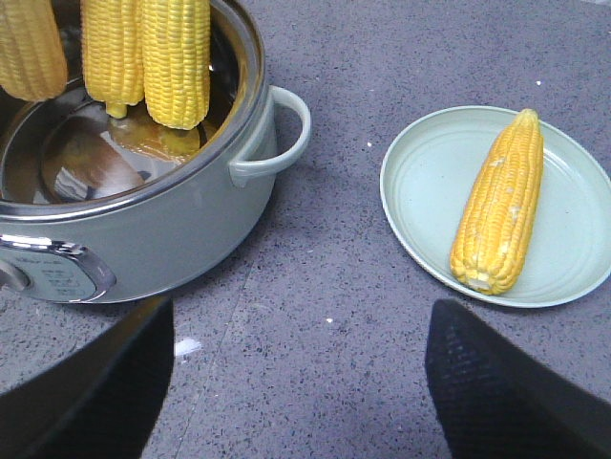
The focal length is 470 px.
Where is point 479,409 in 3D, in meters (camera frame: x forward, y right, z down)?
(0.092, 0.034, 0.037)

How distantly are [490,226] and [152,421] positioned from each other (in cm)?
30.1

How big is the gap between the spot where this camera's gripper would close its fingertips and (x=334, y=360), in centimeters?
24.0

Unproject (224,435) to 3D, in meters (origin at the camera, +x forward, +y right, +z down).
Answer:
(0.320, -0.054, 0.147)

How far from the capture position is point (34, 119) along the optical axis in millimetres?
385

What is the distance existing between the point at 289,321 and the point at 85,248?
158mm

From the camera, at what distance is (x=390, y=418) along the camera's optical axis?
32.8cm

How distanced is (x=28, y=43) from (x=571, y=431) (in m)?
0.333

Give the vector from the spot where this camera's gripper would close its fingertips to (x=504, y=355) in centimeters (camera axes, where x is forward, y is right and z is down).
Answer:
(-3.0, 3.8, -0.4)

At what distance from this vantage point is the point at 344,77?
50.2 cm

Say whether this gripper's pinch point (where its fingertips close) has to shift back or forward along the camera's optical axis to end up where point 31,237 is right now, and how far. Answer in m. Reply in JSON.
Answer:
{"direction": "forward", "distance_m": 0.140}

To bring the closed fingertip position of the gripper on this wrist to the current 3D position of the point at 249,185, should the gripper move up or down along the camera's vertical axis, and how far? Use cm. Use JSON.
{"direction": "up", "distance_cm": 5.1}

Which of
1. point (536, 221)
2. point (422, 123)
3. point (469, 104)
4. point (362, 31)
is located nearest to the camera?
point (536, 221)

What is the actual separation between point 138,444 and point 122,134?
33.4 cm

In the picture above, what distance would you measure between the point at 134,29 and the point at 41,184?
0.138m

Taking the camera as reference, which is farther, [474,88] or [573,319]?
[474,88]

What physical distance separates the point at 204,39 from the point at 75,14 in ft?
0.381

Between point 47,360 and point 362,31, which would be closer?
point 47,360

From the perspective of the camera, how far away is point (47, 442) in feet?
0.203

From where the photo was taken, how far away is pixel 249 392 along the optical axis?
0.334 m

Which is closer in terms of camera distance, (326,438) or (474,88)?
(326,438)

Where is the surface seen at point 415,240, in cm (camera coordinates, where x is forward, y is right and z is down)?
(39.1, 9.1, 2.1)

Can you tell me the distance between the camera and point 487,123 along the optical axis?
1.466 feet

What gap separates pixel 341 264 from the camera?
0.387 metres

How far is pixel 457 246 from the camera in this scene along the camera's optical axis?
0.357m

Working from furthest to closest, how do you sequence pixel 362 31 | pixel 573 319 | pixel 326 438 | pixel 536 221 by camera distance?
pixel 362 31 > pixel 536 221 > pixel 573 319 > pixel 326 438

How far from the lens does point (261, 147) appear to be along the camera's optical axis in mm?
309
